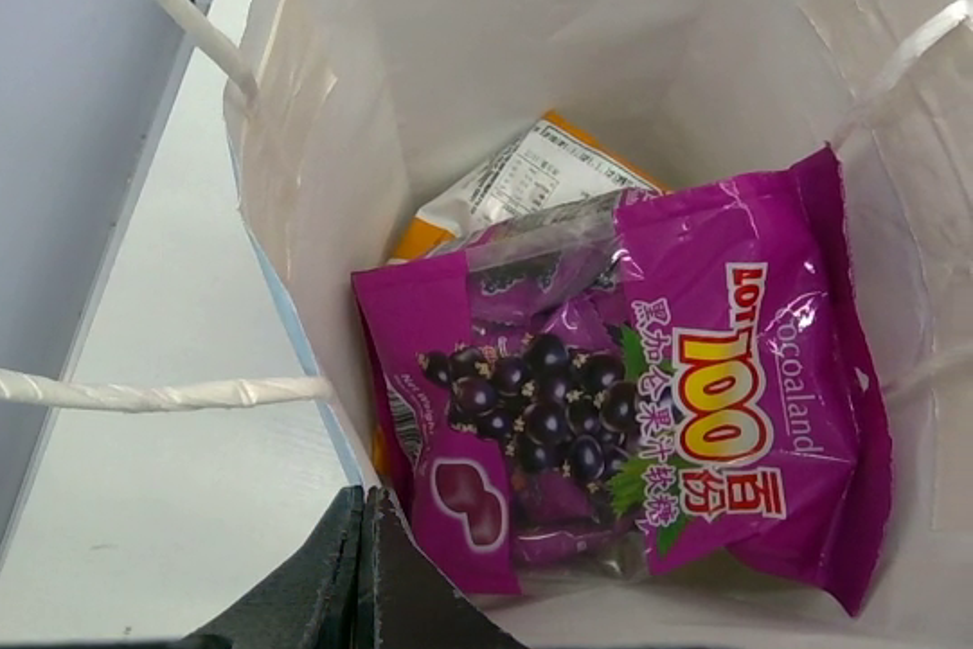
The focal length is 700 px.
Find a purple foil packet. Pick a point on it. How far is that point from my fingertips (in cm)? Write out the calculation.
Where the fingertips would meet: pixel (370, 495), depth ≈ 14.8 cm
Purple foil packet: pixel (615, 369), depth ≈ 20.9 cm
Ahead = object depth − fingertip depth = 20.9 − 14.8 = 6.1 cm
Right of the fingertips ≈ 7.0 cm
Down from the fingertips ≈ -2.8 cm
Total distance = √(ahead² + right² + down²) = √(6.1² + 7.0² + (-2.8)²) = 9.7 cm
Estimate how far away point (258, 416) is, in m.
0.399
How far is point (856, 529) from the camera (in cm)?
19.9
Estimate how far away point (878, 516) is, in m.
0.193
